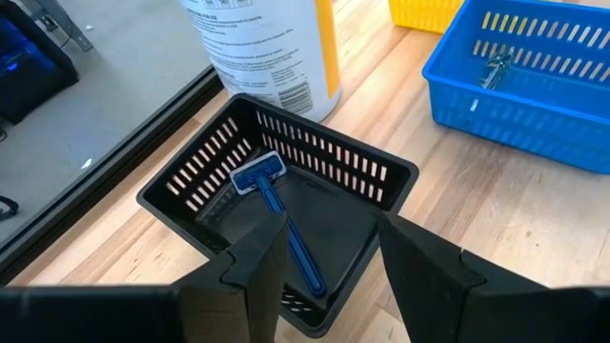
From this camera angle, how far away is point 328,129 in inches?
8.35

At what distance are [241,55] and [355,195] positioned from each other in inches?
5.15

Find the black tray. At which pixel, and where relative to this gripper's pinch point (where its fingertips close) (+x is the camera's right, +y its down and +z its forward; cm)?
[382, 176], offset (4.0, -1.8, 9.5)

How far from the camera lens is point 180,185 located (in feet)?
0.762

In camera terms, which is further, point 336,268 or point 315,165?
point 315,165

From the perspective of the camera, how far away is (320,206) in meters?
0.240

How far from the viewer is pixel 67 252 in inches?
10.25

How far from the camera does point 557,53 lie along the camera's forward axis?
253mm

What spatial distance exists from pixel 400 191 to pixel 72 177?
5.877 ft

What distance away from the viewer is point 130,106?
1.745 m

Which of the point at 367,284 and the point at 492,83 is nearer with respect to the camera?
the point at 367,284

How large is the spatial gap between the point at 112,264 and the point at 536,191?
32.7 centimetres

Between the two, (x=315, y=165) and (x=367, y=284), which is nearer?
(x=367, y=284)

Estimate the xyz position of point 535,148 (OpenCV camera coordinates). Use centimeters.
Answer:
(16.5, -1.9, 22.1)

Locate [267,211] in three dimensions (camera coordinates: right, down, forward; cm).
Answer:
(-3.2, 3.0, 24.5)

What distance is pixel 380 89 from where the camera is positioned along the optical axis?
298 millimetres

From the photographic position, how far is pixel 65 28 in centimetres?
207.3

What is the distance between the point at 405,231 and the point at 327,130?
0.442 ft
